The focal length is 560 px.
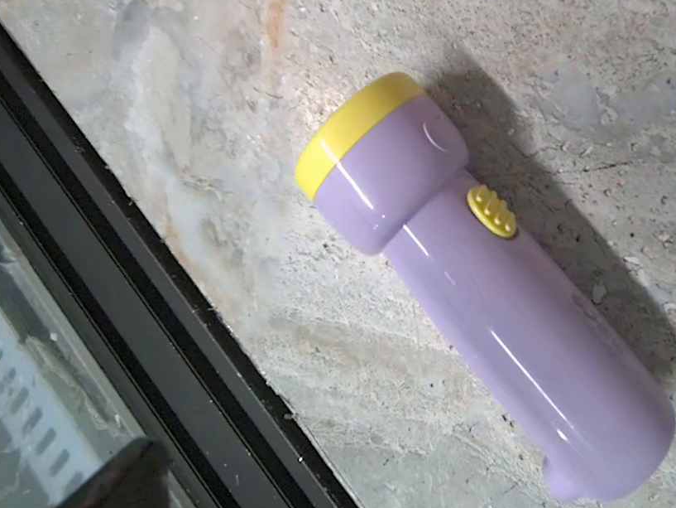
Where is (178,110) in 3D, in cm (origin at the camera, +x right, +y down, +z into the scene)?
(-6.2, -5.4, 22.9)

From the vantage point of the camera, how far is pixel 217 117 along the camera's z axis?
0.221 metres

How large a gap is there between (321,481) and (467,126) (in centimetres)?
13.8

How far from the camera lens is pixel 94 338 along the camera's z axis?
0.270 meters

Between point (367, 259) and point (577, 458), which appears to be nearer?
point (577, 458)

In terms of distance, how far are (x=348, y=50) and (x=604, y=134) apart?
3.54 inches

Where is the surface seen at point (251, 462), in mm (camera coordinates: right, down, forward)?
(-31, 73, 243)

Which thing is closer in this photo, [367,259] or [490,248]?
[490,248]

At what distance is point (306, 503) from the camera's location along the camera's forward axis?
0.778 feet

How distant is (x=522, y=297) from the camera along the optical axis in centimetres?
14.1

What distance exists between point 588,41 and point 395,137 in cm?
6.6

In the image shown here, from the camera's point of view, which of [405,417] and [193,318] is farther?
[193,318]

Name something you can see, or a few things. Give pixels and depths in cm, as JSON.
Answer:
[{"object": "lilac flashlight", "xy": [491, 283], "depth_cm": 14.3}]

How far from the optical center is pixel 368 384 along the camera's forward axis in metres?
0.213

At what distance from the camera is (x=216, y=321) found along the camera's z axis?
0.241m

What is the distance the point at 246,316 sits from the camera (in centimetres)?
23.3

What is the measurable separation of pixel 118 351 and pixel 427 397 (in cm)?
13.9

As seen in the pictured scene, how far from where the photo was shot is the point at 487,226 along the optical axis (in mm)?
144
